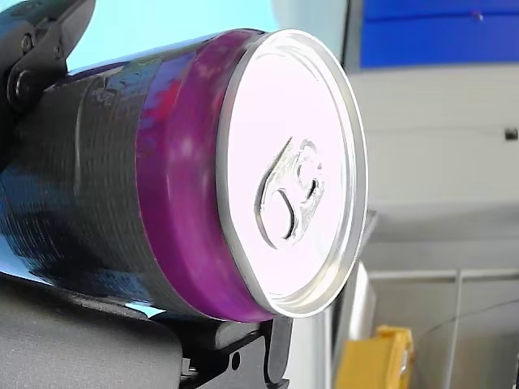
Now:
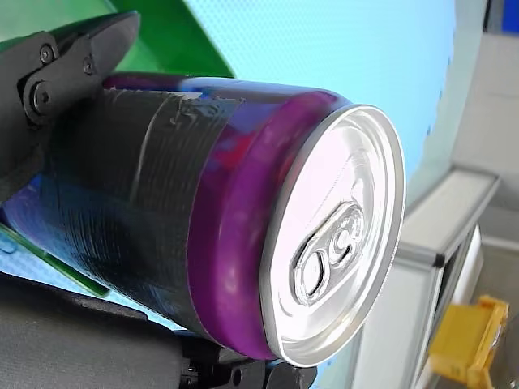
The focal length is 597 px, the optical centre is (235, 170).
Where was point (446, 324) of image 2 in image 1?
[348, 361]
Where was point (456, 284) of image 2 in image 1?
[349, 322]
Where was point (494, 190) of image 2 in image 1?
[372, 226]
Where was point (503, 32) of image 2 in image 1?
[361, 70]
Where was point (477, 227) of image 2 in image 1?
[361, 265]
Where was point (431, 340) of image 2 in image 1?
[336, 378]
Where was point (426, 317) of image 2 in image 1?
[323, 357]
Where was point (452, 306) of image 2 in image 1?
[350, 342]
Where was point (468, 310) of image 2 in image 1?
[368, 343]
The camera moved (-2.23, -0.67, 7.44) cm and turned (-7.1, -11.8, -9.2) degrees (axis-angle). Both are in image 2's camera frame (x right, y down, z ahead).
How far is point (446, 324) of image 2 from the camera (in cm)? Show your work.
Match in image 1: (348, 361)
Lens distortion: too large to triangulate
Depth: about 174.9 cm
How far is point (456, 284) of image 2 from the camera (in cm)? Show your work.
Match in image 1: (349, 322)
Lens distortion: too large to triangulate
Depth: about 181.0 cm
